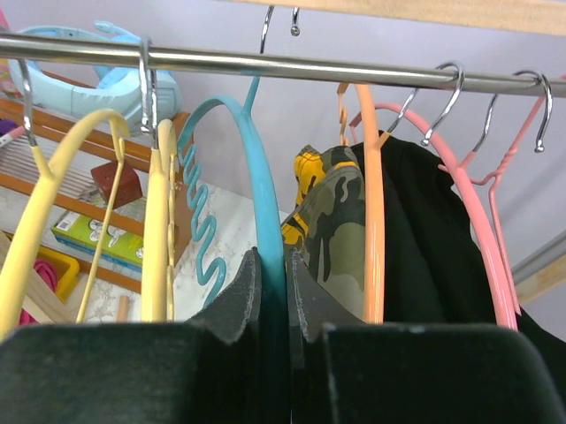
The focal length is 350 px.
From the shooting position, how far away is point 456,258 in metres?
0.312

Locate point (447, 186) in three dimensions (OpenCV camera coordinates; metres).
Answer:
(0.177, -0.028, 0.367)

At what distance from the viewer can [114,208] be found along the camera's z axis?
568 mm

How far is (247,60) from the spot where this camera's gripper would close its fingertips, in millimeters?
89

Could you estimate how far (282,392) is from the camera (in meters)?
0.096

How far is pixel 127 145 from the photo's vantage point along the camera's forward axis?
0.477 metres

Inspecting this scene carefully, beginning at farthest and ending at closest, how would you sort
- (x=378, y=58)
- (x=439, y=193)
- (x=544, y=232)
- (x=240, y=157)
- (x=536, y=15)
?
(x=240, y=157) → (x=544, y=232) → (x=378, y=58) → (x=439, y=193) → (x=536, y=15)

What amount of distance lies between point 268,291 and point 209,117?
0.643m

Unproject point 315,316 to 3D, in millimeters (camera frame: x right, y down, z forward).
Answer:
(8, 25, 81)

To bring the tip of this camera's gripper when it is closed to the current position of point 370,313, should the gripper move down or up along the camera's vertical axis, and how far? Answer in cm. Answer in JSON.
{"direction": "down", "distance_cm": 4.0}

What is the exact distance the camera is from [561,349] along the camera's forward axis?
0.227m

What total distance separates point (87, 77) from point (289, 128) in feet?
1.146

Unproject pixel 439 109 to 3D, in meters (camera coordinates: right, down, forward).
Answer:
(0.244, -0.159, 0.527)

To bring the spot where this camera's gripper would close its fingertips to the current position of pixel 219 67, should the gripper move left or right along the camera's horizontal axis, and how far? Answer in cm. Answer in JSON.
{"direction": "left", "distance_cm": 2.5}

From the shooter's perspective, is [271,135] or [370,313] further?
[271,135]

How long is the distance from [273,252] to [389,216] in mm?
222

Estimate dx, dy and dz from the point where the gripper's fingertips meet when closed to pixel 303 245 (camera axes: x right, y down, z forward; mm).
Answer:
(27, 15, 237)

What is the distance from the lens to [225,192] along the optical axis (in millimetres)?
838

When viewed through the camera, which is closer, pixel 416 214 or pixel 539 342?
pixel 539 342

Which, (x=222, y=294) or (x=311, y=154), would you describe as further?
(x=311, y=154)

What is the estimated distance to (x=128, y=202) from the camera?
579 mm

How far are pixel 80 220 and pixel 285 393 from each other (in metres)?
0.676

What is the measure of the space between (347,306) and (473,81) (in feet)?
0.577

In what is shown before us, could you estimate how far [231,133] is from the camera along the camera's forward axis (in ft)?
2.344

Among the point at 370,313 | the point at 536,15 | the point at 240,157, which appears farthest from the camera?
the point at 240,157

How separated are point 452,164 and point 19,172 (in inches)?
26.79

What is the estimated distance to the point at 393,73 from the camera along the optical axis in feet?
0.541
